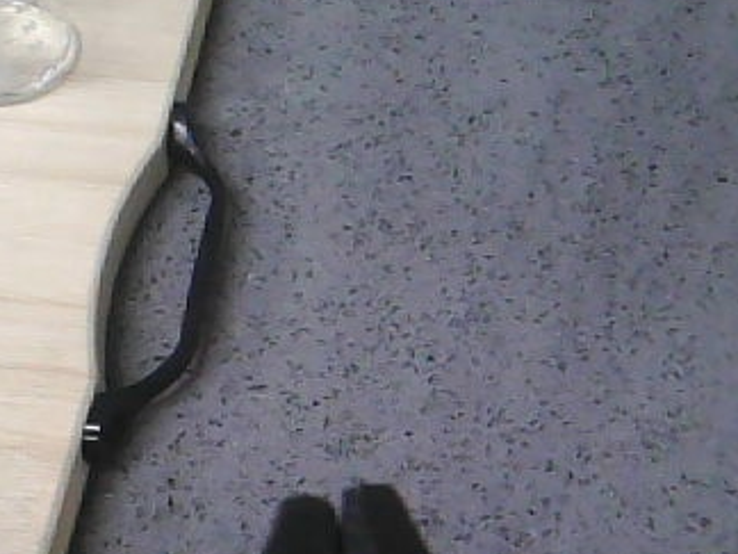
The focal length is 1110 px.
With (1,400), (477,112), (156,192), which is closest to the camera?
(1,400)

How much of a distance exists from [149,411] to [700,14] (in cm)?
22.6

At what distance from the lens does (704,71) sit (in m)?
0.363

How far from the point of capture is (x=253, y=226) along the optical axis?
12.75 inches

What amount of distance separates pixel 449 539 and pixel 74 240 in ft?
0.411

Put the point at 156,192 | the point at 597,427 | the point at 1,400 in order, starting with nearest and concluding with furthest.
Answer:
1. the point at 1,400
2. the point at 597,427
3. the point at 156,192

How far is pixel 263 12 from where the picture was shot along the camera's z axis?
0.374 m

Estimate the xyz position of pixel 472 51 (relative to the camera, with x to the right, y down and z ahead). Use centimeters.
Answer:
(3.4, -7.4, 36.6)

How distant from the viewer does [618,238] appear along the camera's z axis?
0.324 metres

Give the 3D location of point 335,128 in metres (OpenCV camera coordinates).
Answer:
(-0.010, -0.046, 0.345)

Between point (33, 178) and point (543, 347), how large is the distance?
5.83 inches

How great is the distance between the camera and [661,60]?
0.365 m

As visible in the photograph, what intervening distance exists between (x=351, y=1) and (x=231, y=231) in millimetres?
103

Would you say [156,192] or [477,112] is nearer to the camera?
[156,192]

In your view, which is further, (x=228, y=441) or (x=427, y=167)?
(x=427, y=167)

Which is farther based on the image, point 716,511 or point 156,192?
point 156,192

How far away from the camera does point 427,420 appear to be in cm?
29.0

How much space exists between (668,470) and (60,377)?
0.154 m

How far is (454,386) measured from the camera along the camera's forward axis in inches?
11.63

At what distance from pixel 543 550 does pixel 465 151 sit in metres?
0.127

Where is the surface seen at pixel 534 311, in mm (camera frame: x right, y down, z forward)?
(46, 9, 309)

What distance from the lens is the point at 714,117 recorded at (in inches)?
13.83

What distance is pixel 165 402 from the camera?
0.290 m
